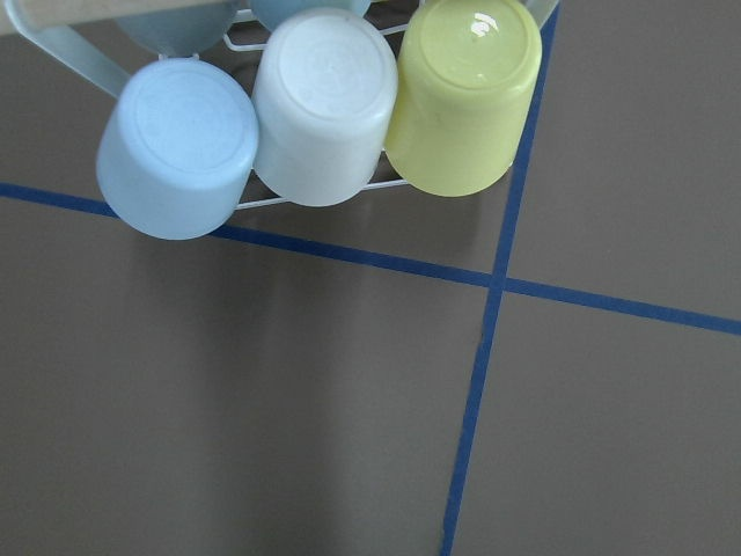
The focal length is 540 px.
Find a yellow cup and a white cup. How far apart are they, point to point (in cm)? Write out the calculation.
Yellow cup: at (463, 94), depth ≈ 21.9 cm
White cup: at (325, 104), depth ≈ 21.9 cm
Difference in the image plane ≈ 5.6 cm
Depth difference = 21.9 - 21.9 = 0.0 cm
Distance = √(difference in the image plane² + depth difference²) = √(5.6² + 0.0²) = 5.6 cm
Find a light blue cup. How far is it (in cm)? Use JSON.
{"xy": [180, 144], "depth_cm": 22.0}
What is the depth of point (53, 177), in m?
0.382
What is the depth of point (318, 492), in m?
0.387
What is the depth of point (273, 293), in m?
0.383
